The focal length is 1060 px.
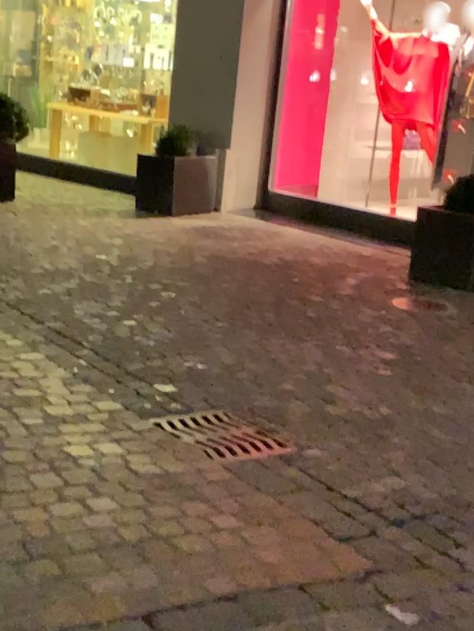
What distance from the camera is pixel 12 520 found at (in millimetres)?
3053

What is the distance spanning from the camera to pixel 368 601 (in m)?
2.83

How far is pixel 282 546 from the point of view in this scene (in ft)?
10.2

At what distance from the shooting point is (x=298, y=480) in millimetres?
3667

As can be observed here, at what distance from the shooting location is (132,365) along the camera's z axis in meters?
4.84

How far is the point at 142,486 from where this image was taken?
3460mm

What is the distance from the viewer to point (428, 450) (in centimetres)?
409

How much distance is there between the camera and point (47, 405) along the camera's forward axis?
13.6 ft

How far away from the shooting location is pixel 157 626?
2.57 m
